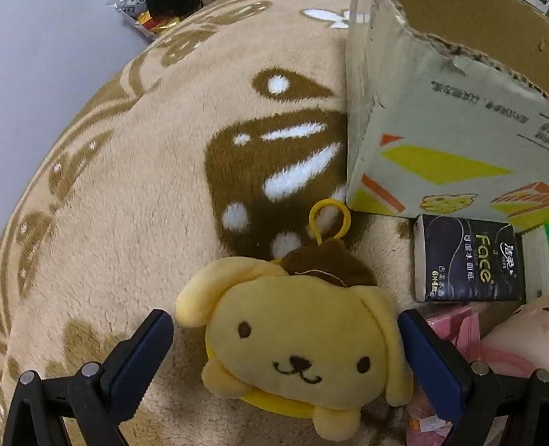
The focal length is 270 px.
> Please report the distance between the lens and the yellow dog plush at pixel (301, 346).
[A] 89 millimeters [B] 49 millimeters
[A]
> Depth of the dark tissue pack at pixel (468, 260) from the viewer?
[A] 70 millimeters [B] 107 millimeters
[B]
> Of the pink packet at pixel (452, 324) and the round rug at pixel (138, 212), which one is farther from the camera?
[A] the round rug [B] the pink packet
[A]
> Report the depth value at the spot at (264, 29).
[A] 1003 millimeters [B] 230 millimeters [C] 110 millimeters [D] 480 millimeters
[B]
